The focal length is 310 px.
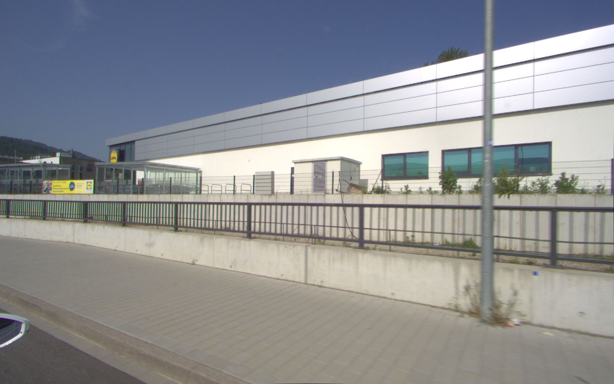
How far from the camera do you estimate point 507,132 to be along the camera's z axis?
15.1 meters

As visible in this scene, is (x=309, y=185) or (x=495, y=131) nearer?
(x=495, y=131)

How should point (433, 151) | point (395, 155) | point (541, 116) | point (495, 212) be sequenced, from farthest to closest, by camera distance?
point (395, 155) → point (433, 151) → point (541, 116) → point (495, 212)

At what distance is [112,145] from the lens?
38.4m

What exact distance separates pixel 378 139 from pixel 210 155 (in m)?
15.6

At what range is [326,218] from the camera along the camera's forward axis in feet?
50.8

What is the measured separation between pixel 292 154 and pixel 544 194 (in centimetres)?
1489

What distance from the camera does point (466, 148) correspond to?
1614 centimetres

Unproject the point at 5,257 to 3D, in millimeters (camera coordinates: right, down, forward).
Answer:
(-7274, 1368, 7561)

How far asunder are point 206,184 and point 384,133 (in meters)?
12.7

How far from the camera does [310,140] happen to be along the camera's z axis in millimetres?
21616

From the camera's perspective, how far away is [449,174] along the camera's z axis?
12428 mm

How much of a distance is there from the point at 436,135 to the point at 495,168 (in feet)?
47.0

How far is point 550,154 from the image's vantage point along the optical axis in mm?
14208

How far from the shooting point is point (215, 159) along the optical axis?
27.3 m

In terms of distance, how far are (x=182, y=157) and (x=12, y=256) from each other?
23471mm

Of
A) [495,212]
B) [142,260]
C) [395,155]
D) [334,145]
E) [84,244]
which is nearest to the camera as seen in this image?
[495,212]

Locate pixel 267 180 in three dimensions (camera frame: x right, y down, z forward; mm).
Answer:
(-2266, -921, 17644)

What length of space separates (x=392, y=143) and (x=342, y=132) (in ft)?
10.9

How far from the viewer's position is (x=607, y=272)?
26.1 ft

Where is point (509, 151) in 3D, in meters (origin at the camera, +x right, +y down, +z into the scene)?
(9.73, -2.13, 15.11)

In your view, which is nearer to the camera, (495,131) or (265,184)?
(495,131)

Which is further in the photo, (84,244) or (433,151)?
(433,151)
